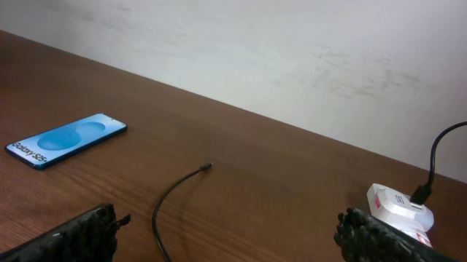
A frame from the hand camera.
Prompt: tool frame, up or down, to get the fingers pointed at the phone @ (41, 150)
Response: down

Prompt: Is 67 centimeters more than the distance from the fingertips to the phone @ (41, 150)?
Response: yes

